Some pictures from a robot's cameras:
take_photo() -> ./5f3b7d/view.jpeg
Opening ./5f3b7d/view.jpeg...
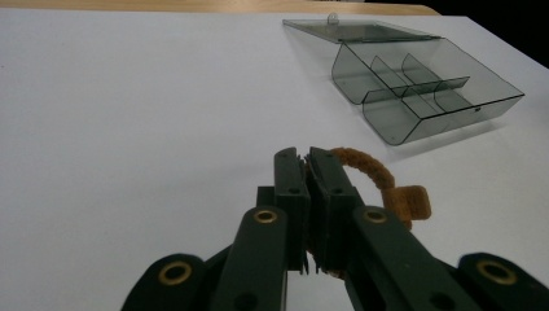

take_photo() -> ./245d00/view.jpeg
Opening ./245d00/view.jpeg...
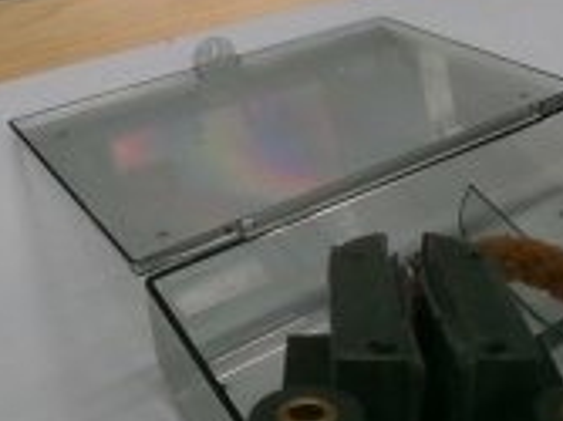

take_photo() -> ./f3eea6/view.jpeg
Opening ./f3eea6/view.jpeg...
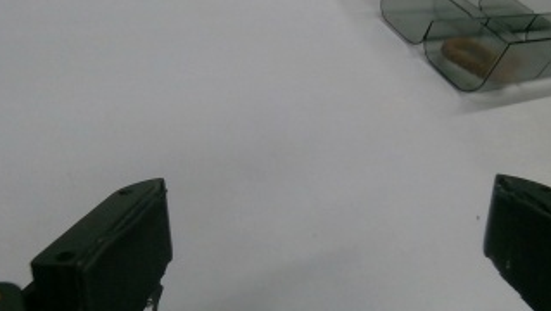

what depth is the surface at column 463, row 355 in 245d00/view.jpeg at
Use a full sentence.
The camera's distance to the surface at column 463, row 355 in 245d00/view.jpeg comes out to 0.078 metres.
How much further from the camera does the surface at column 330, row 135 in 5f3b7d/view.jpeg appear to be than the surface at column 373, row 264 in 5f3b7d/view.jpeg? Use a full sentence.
The depth of the surface at column 330, row 135 in 5f3b7d/view.jpeg minus the depth of the surface at column 373, row 264 in 5f3b7d/view.jpeg comes out to 0.205 metres.
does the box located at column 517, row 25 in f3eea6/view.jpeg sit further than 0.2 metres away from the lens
Yes
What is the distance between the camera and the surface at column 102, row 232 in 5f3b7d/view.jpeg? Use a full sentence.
Seen from the camera, the surface at column 102, row 232 in 5f3b7d/view.jpeg lies at a depth of 0.166 metres.
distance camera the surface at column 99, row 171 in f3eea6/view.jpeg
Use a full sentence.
The surface at column 99, row 171 in f3eea6/view.jpeg sits 0.168 metres from the camera.
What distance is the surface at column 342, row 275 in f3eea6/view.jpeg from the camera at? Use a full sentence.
The camera sees the surface at column 342, row 275 in f3eea6/view.jpeg at a depth of 0.150 metres.
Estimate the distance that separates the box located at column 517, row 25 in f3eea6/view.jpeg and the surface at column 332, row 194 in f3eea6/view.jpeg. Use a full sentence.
The box located at column 517, row 25 in f3eea6/view.jpeg and the surface at column 332, row 194 in f3eea6/view.jpeg sit about 0.251 metres from each other.
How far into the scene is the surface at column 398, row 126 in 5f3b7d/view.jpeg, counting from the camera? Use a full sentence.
From where the picture was taken, the surface at column 398, row 126 in 5f3b7d/view.jpeg is about 0.257 metres away.
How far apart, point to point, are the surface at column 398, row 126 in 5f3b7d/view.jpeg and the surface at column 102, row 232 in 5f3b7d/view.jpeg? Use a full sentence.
The surface at column 102, row 232 in 5f3b7d/view.jpeg lies at a distance from the surface at column 398, row 126 in 5f3b7d/view.jpeg of about 0.244 metres.
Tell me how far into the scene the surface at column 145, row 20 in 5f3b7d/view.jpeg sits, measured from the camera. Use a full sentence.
The image puts the surface at column 145, row 20 in 5f3b7d/view.jpeg at a depth of 0.324 metres.
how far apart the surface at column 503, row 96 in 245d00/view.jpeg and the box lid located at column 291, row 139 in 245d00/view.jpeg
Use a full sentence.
The box lid located at column 291, row 139 in 245d00/view.jpeg lies at a distance from the surface at column 503, row 96 in 245d00/view.jpeg of about 0.079 metres.
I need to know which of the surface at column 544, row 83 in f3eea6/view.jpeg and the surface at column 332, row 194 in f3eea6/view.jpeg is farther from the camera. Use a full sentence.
Of the surface at column 544, row 83 in f3eea6/view.jpeg and the surface at column 332, row 194 in f3eea6/view.jpeg, the one with the larger depth is the surface at column 544, row 83 in f3eea6/view.jpeg.
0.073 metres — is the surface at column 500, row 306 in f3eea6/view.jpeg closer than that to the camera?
No
